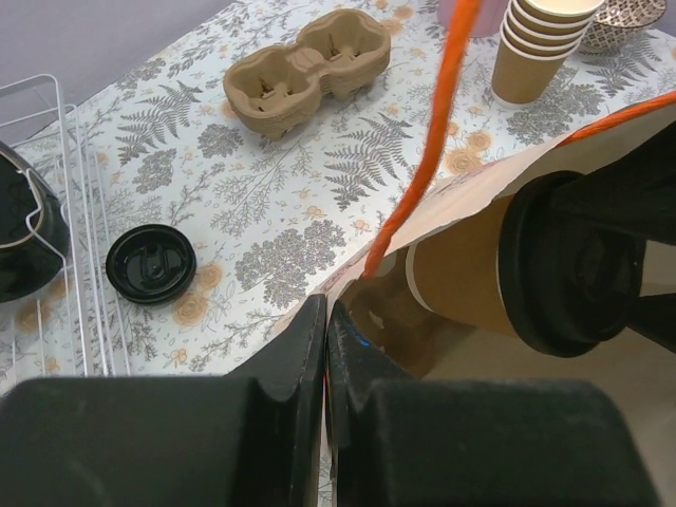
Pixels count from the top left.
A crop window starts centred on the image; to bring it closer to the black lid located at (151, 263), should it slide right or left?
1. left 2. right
1.
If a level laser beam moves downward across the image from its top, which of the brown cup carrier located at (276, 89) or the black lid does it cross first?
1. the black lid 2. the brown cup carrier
2.
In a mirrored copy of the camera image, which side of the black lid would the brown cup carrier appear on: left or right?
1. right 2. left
2.
